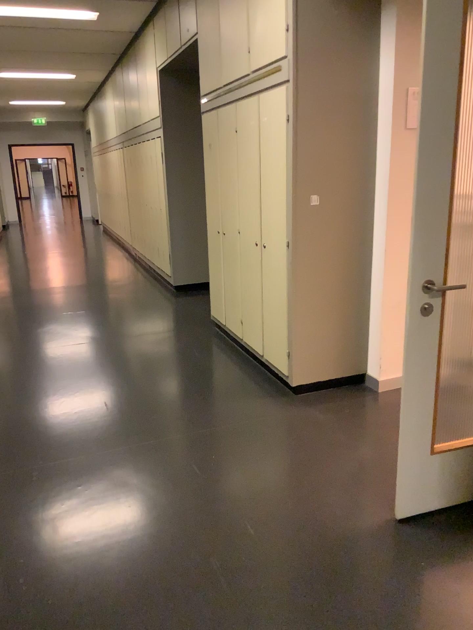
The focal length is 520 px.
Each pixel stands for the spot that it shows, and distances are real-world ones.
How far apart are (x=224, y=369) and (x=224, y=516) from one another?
165 centimetres

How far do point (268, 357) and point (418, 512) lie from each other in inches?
62.3

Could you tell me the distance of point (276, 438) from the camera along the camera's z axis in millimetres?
2793

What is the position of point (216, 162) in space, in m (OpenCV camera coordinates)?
(-0.15, -1.15, 4.12)

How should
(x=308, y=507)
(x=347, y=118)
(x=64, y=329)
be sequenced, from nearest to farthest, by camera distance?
1. (x=308, y=507)
2. (x=347, y=118)
3. (x=64, y=329)

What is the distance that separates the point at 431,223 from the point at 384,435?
54.0 inches

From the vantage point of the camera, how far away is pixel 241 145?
354cm

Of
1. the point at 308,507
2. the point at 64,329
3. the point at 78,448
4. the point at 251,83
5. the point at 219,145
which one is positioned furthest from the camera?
the point at 64,329

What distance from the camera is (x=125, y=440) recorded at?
9.21ft

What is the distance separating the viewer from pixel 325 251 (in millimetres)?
3119

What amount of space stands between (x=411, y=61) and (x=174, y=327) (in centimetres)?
286

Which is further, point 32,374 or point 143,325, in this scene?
point 143,325

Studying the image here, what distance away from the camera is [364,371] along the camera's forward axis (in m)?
3.44

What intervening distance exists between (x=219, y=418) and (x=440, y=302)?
1570 mm

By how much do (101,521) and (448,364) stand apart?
153 centimetres

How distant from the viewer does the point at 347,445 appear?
106 inches

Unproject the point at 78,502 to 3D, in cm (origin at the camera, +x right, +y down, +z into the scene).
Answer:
(-69, 85, 229)

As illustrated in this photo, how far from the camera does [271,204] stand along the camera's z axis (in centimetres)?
320

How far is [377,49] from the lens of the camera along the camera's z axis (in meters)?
2.92

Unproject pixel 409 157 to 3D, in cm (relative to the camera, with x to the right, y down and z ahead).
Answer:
(99, -86, 297)

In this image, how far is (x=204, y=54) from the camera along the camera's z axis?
4.15 m

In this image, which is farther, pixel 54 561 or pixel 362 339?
pixel 362 339

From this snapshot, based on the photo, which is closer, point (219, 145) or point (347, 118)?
point (347, 118)
